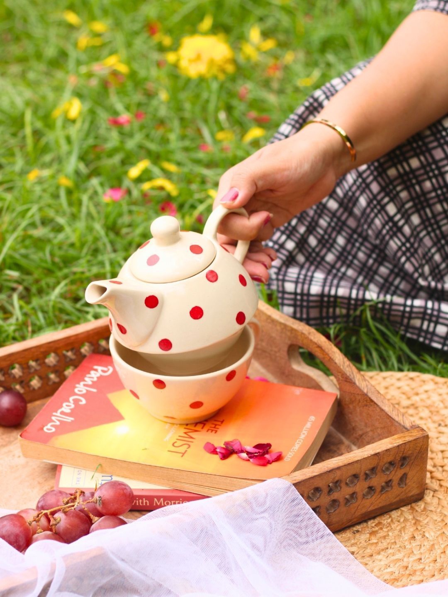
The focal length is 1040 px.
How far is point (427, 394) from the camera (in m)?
0.81
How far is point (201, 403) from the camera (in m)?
0.69
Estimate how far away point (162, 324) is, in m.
0.65
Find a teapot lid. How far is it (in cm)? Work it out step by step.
Location: (171, 253)
Edges: (130, 263), (213, 244)
Apparent size = √((213 − 130)² + (263 − 244)²) = 85 px
Real size ≈ 5.4 cm
Depth = focal length × real size ÷ apparent size = 1040 × 5.4 ÷ 85 = 66.1 cm
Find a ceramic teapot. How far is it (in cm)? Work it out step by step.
Location: (180, 297)
Edges: (123, 345), (247, 215)
Apparent size = √((247 − 123)² + (345 − 215)²) = 180 px
Real size ≈ 11.3 cm
Depth = focal length × real size ÷ apparent size = 1040 × 11.3 ÷ 180 = 65.3 cm
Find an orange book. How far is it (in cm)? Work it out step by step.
Location: (174, 447)
Edges: (26, 428), (325, 433)
Apparent size = √((325 − 26)² + (433 − 428)²) = 299 px
Real size ≈ 20.4 cm
Depth = focal length × real size ÷ apparent size = 1040 × 20.4 ÷ 299 = 71.0 cm
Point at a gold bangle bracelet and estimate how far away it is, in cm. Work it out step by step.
Location: (339, 132)
Edges: (314, 118), (355, 149)
Apparent size = √((355 − 314)² + (149 − 118)²) = 51 px
Real size ≈ 4.3 cm
Depth = focal length × real size ÷ apparent size = 1040 × 4.3 ÷ 51 = 87.7 cm
